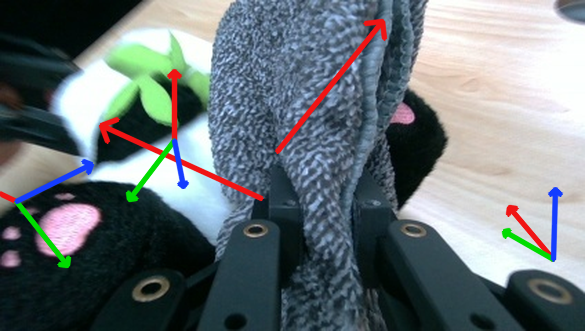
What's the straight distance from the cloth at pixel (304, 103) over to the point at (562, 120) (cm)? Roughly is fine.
20
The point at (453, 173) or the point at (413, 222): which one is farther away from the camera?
point at (453, 173)
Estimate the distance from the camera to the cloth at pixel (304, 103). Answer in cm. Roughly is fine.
8
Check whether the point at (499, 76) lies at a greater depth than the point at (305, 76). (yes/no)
Yes.
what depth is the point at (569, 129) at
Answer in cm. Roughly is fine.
18
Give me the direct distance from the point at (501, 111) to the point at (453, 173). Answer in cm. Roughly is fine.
6
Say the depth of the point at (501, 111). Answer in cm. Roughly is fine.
20
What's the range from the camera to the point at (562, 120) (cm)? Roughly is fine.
19
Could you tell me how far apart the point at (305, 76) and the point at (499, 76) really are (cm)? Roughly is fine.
21
